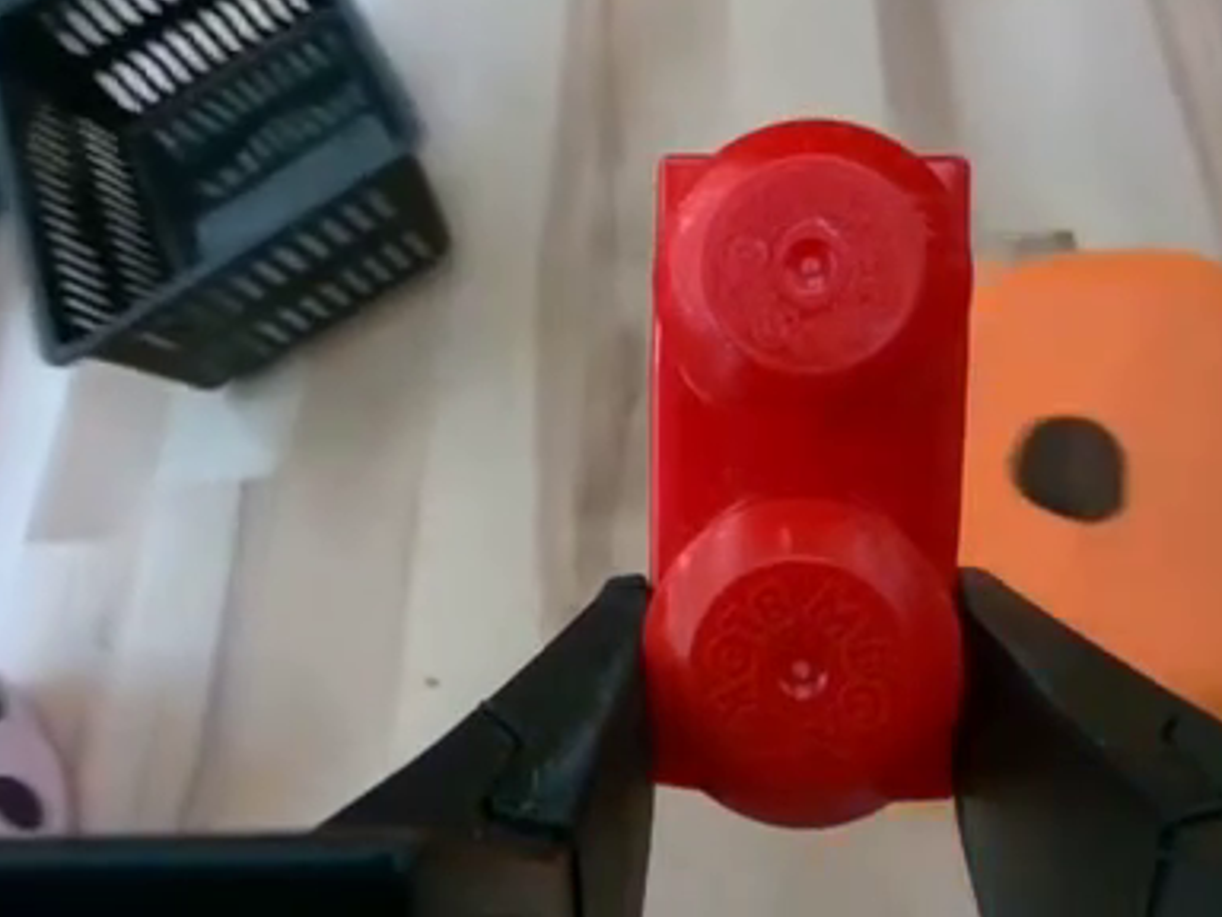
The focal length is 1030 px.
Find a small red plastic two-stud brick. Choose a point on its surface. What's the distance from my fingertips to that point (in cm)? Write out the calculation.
Where the fingertips would meet: pixel (802, 616), depth ~ 11.0 cm
Small red plastic two-stud brick: pixel (813, 253), depth ~ 8.2 cm
Ahead = object depth - fingertip depth = 8.2 - 11.0 = -2.8 cm
Right of the fingertips ~ -0.2 cm
Down from the fingertips ~ -3.4 cm
Straight-line distance = sqrt(ahead**2 + right**2 + down**2) = sqrt((-2.8)**2 + (-0.2)**2 + (-3.4)**2) = 4.4 cm
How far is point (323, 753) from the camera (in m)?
0.25
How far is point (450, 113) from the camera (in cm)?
33.4
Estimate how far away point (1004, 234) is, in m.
0.27
